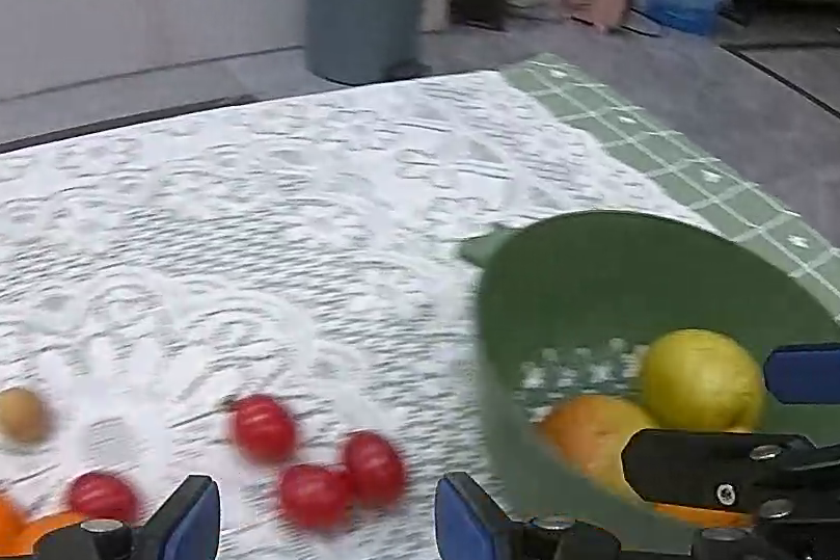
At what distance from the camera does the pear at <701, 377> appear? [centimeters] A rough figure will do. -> 32 cm
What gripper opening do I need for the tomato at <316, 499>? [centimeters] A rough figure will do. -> 3 cm
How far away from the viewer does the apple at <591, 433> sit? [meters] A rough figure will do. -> 0.29 m
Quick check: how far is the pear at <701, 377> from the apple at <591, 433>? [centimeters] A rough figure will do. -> 8 cm
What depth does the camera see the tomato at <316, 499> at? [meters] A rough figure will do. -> 0.31 m
